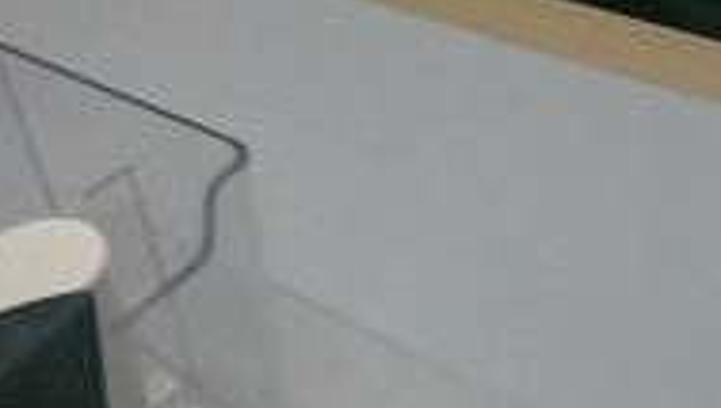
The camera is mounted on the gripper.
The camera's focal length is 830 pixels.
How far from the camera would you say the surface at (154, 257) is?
Around 7.3 in.
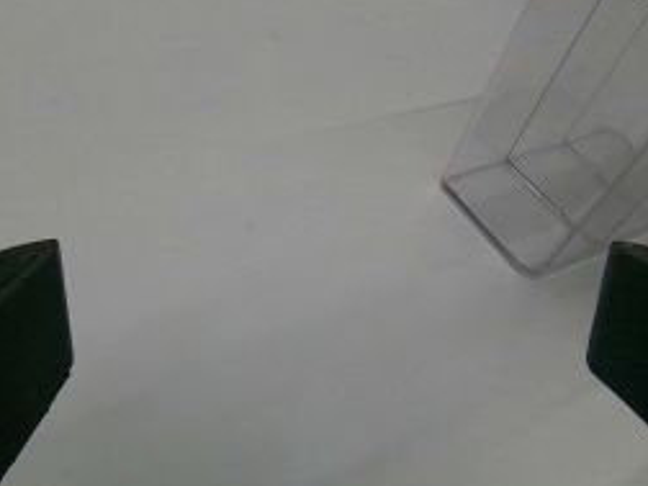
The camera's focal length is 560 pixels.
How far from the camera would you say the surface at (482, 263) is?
Around 8.8 in.
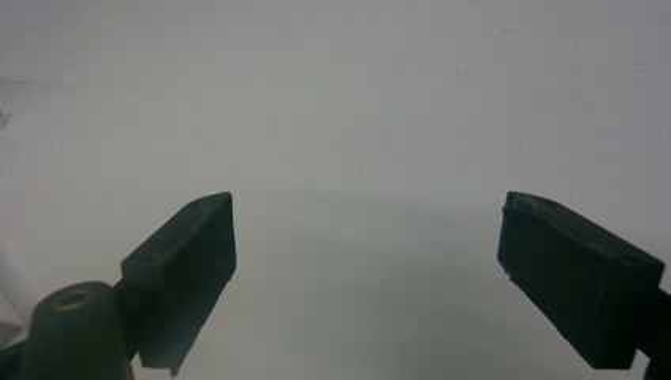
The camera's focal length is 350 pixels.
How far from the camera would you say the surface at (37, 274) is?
Around 8.0 in.
